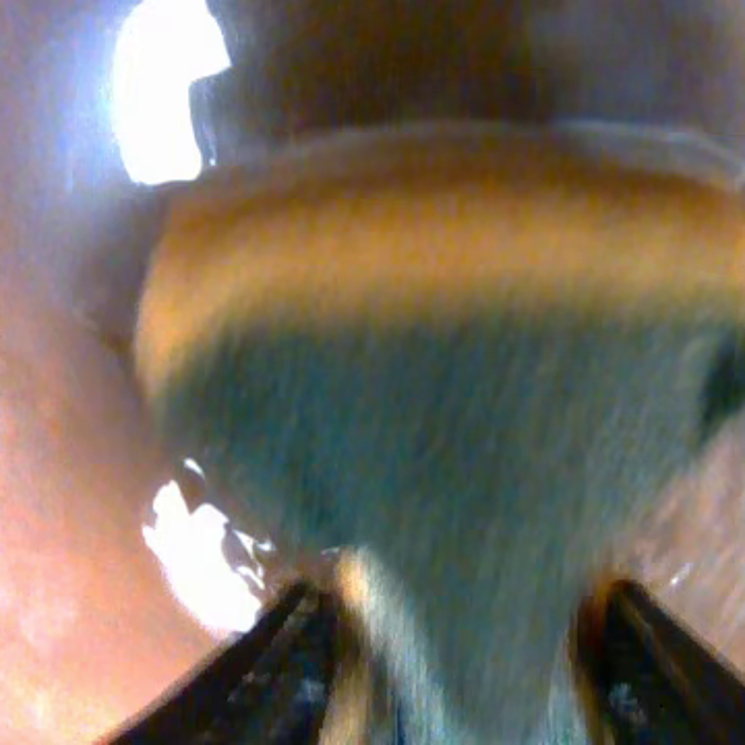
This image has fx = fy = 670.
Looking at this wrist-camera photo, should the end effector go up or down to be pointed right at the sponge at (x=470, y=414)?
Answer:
up
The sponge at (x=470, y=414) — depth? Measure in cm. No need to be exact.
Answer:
7 cm
